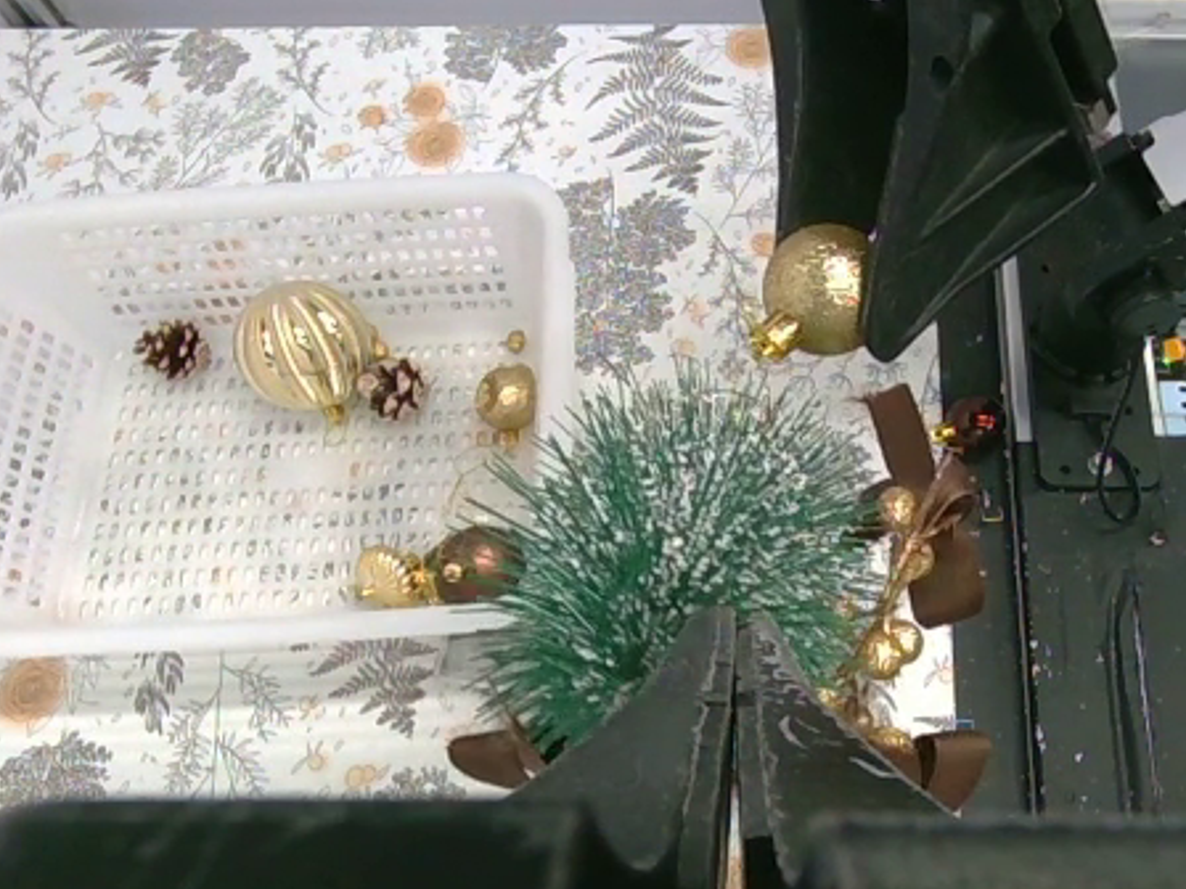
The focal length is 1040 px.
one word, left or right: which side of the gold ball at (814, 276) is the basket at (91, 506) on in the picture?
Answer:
left
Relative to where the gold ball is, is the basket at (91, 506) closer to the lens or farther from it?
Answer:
farther
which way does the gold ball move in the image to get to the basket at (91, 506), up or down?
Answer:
down
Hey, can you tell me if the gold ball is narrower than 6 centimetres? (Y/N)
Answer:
Y
